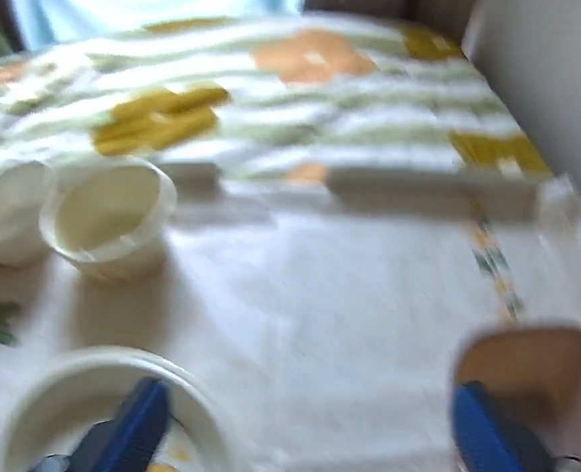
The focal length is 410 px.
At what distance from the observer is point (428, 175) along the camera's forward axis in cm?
40.5

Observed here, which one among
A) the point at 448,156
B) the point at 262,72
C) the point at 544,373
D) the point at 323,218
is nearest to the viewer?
the point at 544,373

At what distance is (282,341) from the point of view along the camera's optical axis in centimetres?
31.1

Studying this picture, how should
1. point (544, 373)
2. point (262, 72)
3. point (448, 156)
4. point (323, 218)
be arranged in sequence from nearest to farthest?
point (544, 373), point (323, 218), point (448, 156), point (262, 72)

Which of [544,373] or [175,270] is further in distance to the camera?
[175,270]

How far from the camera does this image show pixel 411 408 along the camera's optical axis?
0.28 metres

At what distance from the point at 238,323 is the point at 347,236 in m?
0.13

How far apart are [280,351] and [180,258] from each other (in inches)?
4.97

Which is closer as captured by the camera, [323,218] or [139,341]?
[139,341]

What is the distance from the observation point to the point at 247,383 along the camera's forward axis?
0.941ft

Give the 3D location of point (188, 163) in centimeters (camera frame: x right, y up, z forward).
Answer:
(-10.2, 7.3, 39.9)

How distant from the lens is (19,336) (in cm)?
30.1

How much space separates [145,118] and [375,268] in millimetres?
651

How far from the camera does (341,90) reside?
0.90 metres

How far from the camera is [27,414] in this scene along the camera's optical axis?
0.22 metres

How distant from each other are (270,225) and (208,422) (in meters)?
0.20

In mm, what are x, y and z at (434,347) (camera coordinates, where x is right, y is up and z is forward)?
(116, -88, 309)

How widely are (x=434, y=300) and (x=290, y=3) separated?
4.503ft

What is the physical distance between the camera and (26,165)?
1.208ft

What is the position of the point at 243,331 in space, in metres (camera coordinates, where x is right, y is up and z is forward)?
(-0.037, -0.074, 0.316)

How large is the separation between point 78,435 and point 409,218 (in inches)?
13.75

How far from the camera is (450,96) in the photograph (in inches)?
36.37

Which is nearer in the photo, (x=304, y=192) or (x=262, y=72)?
(x=304, y=192)
